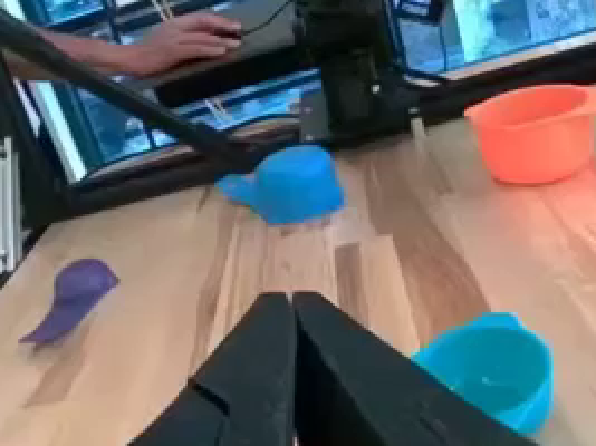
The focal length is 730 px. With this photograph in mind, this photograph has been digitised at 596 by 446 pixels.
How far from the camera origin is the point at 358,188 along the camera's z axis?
653mm

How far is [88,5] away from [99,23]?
0.314ft

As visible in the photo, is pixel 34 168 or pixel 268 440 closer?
pixel 268 440

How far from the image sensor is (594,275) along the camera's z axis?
1.439 feet

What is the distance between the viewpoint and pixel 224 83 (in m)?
1.117

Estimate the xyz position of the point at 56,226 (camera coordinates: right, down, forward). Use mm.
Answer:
(-267, 4, 777)

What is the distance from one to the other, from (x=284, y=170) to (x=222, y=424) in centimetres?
55.7

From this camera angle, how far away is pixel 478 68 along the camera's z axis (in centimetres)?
80.7

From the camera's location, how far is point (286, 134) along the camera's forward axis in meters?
0.783

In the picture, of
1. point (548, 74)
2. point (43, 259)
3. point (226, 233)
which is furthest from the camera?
point (548, 74)

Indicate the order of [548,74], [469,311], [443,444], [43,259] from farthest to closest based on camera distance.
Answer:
[548,74], [43,259], [469,311], [443,444]

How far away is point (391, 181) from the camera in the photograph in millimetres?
643

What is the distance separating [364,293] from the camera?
485mm

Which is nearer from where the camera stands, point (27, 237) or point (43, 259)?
point (43, 259)

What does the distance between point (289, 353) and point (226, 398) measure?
14 millimetres

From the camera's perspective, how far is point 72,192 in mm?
805

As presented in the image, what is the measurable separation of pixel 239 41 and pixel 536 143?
2.235 ft

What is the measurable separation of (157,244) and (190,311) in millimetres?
149

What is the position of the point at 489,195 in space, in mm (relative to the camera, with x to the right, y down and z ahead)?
(144, -22, 569)

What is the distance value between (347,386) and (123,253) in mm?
607

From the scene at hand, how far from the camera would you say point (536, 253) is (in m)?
0.478

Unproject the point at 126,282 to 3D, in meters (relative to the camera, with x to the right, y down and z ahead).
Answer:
(-0.146, 0.050, 0.601)

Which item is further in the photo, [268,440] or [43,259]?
[43,259]
